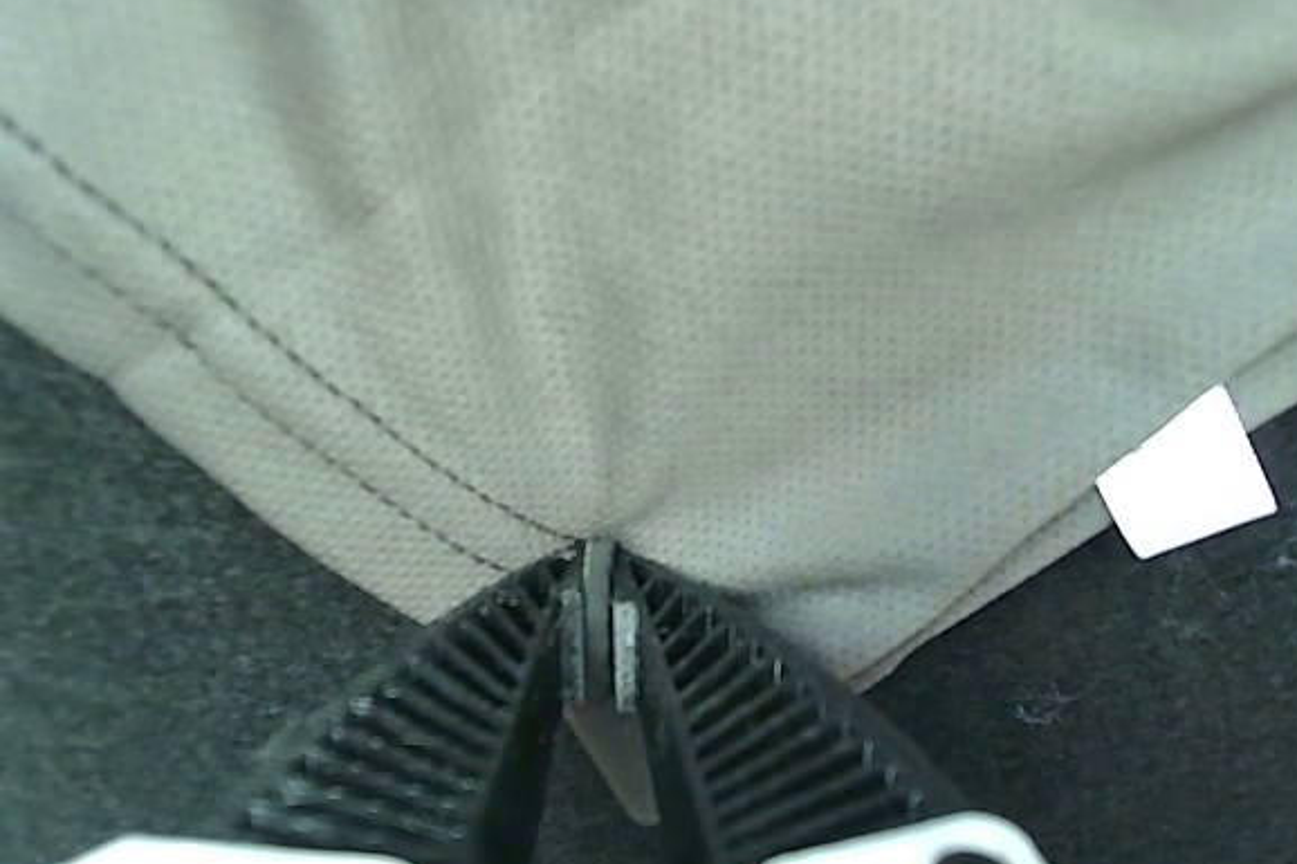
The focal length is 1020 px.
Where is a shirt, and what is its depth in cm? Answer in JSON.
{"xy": [786, 212], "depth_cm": 13.4}
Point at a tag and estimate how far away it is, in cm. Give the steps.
Position in the image: (1185, 472)
Edge pixels: (1109, 511), (1250, 447)
Apparent size = sqrt((1250 - 1109)**2 + (511 - 447)**2) = 155 px
True size ~ 2.1 cm
Depth = focal length * true size / apparent size = 1020 * 2.1 / 155 = 13.8 cm
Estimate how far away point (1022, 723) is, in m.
0.148
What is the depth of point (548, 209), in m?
0.137
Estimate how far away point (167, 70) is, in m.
0.132
